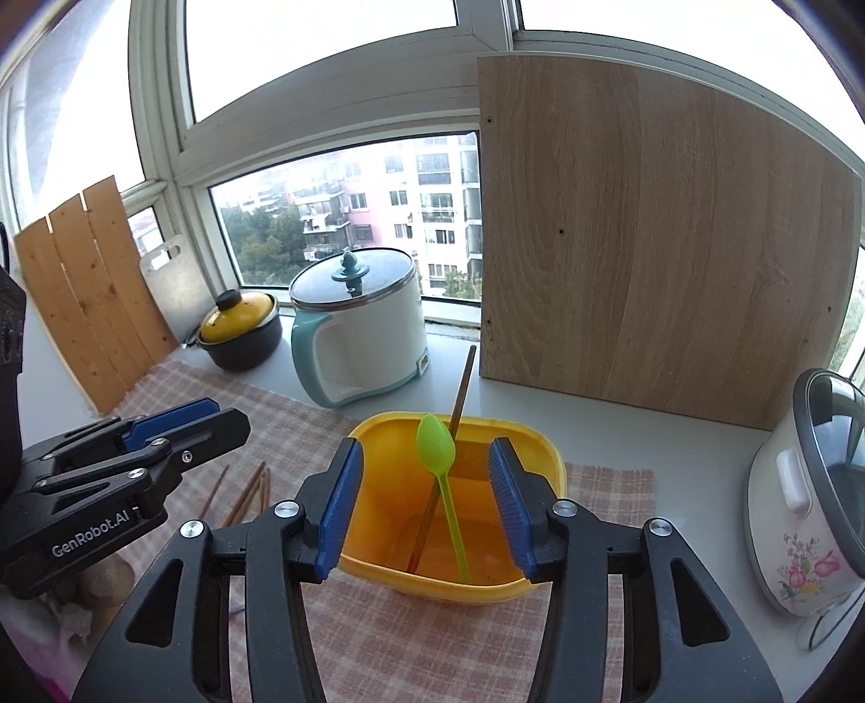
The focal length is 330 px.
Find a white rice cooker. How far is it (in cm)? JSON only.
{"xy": [358, 333], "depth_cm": 37.5}
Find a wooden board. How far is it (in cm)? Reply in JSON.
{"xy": [689, 233], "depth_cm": 25.1}
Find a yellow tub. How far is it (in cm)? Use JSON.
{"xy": [394, 489], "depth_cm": 26.4}
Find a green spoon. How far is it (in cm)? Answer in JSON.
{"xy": [437, 450], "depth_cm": 20.8}
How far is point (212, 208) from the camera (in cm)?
61.1
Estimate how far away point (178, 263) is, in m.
0.589
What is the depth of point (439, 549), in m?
0.271
